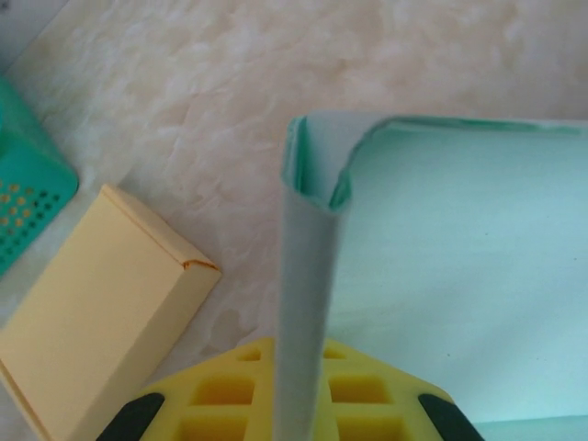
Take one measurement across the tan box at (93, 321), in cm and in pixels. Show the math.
Physical size ≈ 10.7 cm
Edges: (37, 282), (155, 366)
Size in the image = √((155 - 37)² + (366 - 282)²) = 145 px
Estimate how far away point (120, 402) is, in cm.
24.8
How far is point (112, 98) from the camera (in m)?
0.35
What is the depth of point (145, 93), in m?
0.34
